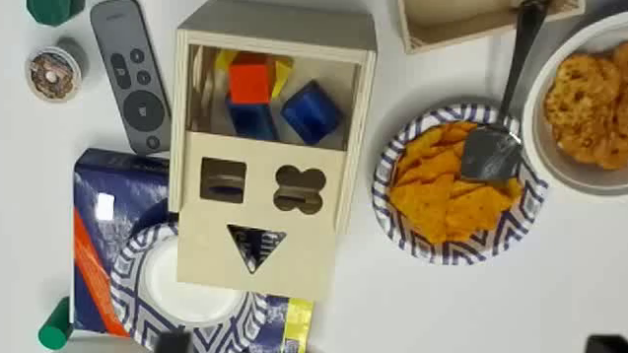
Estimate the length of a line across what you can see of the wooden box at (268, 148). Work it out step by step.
True span ≈ 14.1 cm
Endpoints: (172, 138), (360, 159)
Span in the image = √((360 - 172)² + (159 - 138)²) = 189 px
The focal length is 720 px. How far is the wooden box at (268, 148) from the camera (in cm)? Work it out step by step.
Depth = focal length · true span / span in the image = 720 · 14.1 / 189 = 53.7 cm
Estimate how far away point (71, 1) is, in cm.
61.7
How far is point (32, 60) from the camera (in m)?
0.634
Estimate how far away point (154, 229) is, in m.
0.672
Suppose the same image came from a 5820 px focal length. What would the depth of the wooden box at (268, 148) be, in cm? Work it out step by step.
Depth = focal length · true span / span in the image = 5820 · 14.1 / 189 = 434.2 cm
